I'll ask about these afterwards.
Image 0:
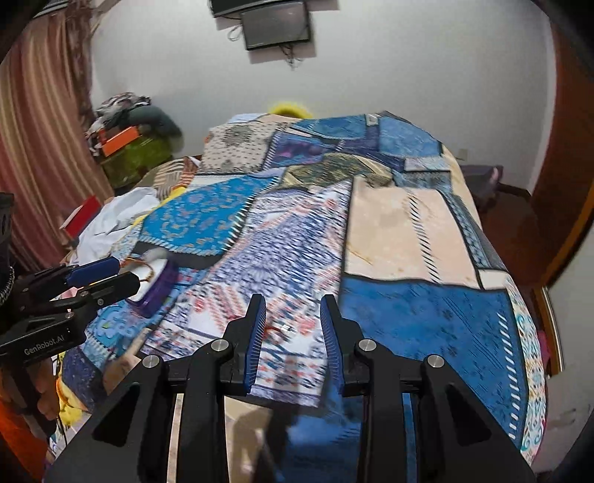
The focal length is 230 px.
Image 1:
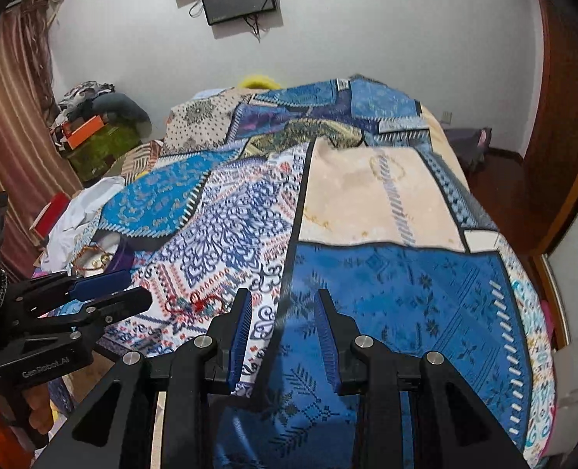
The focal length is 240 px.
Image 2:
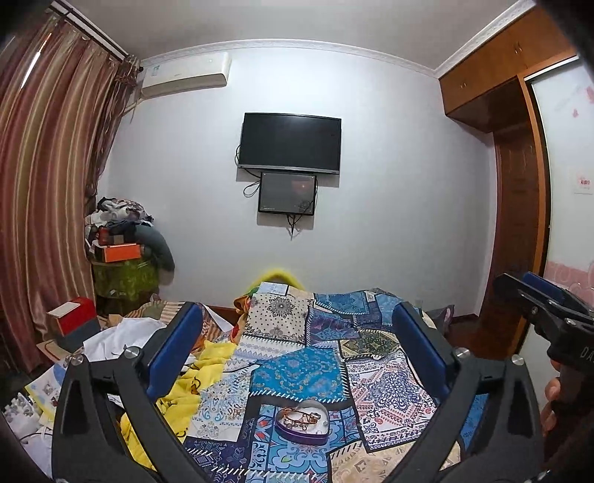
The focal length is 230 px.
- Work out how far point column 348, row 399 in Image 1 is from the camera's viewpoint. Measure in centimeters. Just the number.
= 10.3
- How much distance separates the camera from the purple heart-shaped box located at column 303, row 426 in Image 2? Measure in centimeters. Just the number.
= 30.0
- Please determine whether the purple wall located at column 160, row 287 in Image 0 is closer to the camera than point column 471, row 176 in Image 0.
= Yes
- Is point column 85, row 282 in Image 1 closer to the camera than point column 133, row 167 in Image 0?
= Yes
